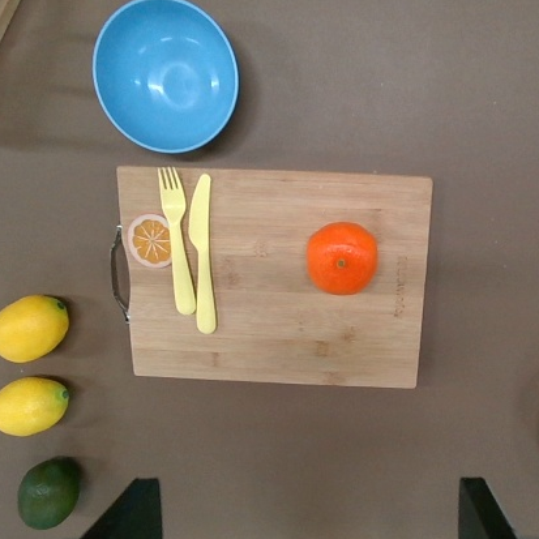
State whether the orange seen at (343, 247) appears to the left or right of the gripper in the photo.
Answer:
right
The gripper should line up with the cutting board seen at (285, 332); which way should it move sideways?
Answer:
left
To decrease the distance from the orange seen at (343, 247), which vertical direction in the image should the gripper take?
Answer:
up
